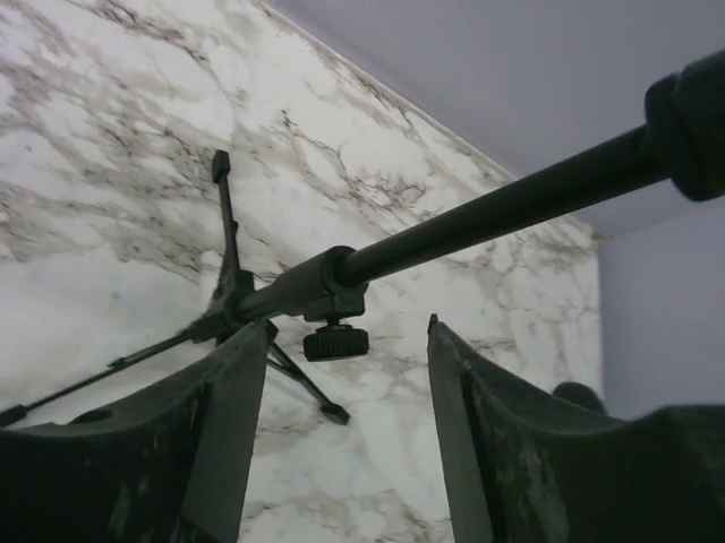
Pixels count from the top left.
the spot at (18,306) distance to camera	21.9cm
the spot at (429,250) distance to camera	11.1cm
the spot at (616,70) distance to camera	37.5cm
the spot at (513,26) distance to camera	35.1cm
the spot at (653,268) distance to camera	57.0cm
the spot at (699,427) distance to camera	3.4cm
